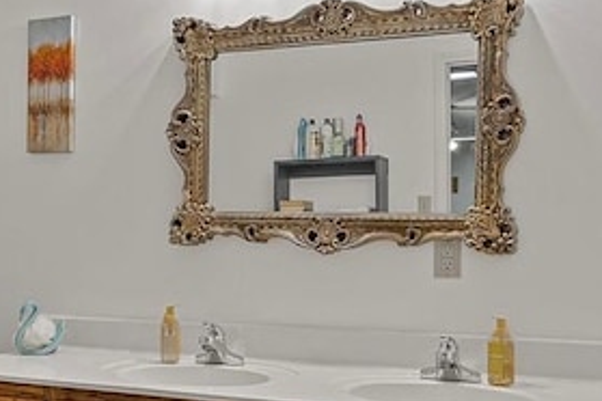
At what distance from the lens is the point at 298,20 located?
2751 mm

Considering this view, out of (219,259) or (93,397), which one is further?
(219,259)

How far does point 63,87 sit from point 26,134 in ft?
0.76

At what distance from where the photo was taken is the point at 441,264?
103 inches

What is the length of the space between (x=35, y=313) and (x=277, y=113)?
40.4 inches

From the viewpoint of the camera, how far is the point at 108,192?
297 cm

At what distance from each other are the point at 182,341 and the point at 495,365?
3.21 feet

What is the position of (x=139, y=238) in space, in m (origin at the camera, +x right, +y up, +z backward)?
(-0.55, -0.13, -2.92)

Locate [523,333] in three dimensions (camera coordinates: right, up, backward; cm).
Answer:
(61, -37, -253)

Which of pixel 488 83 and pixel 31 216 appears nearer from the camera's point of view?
pixel 488 83

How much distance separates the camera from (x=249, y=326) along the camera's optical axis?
276cm

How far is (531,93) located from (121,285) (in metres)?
1.42

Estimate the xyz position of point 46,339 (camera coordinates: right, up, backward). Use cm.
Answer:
(-83, -45, -274)

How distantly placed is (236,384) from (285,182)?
0.64 meters

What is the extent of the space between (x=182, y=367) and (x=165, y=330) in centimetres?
13

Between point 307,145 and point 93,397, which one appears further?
point 307,145

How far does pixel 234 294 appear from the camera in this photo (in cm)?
280

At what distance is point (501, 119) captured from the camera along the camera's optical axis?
8.38 ft

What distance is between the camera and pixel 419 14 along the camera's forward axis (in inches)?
104

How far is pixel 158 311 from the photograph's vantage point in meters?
2.88

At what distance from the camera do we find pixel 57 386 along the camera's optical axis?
7.67 ft
